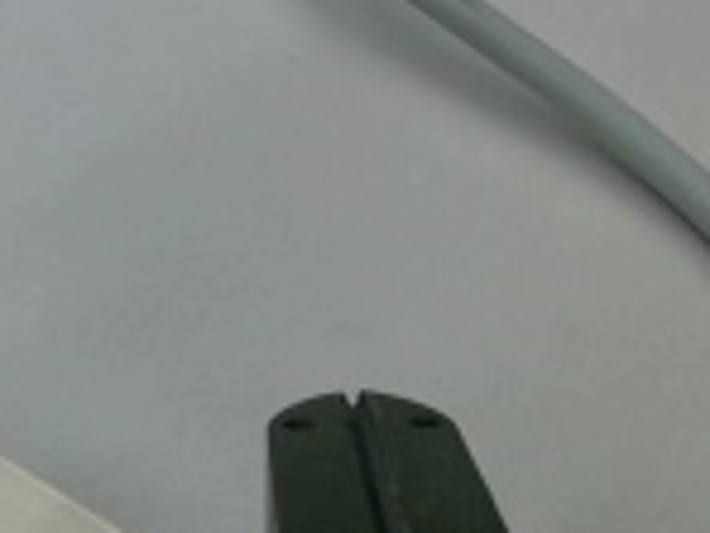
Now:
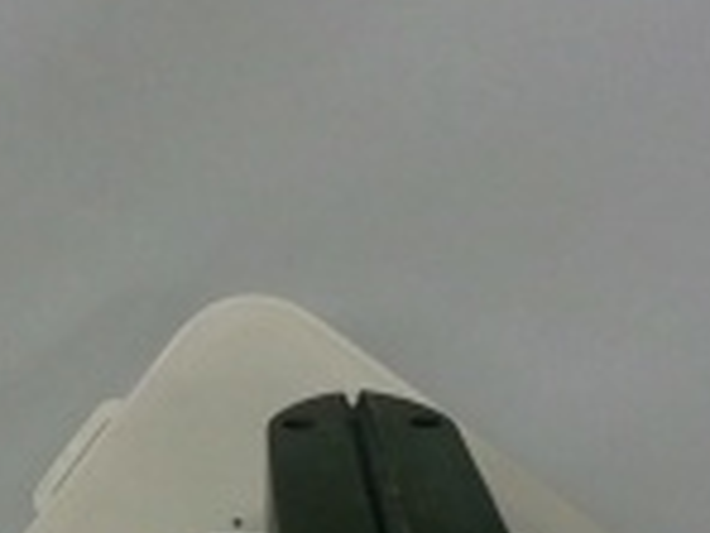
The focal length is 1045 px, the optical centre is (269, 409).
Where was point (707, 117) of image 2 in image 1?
[21, 107]
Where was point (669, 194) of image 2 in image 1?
out of view
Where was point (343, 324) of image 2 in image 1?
out of view
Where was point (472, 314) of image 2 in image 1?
out of view
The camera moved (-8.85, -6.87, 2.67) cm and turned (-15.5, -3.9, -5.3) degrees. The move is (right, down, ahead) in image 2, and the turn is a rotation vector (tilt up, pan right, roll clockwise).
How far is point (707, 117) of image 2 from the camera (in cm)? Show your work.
In image 1: (21, 107)
Lens distortion: small
Corrected for the turn = (21, 107) rotated by (15.5, 3.9, 5.3) degrees = (114, -249)
Shift in x = 114 - 707 = -593 px
Pixels from centre = 114 - 269 = -155 px
Depth = (focal length * move right - pixels from centre * move ahead) / shift = (1045 * (-8.85) - (-155) * 2.67) / (-593) = (-9248.25 - (-413.85)) / (-593) = -8834.4 / (-593) = 14.9 cm
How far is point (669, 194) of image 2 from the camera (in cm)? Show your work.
In image 1: out of view, so can't triangulate
Estimated depth ~ 14.8 cm
